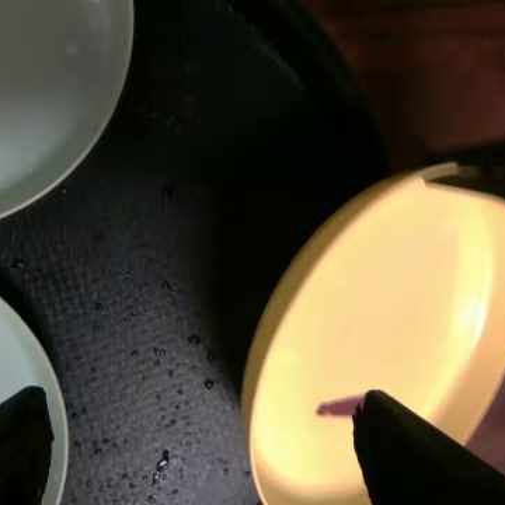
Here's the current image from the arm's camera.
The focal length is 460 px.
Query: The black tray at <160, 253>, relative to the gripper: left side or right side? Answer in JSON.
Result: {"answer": "left"}
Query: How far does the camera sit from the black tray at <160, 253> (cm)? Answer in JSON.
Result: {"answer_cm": 22.9}
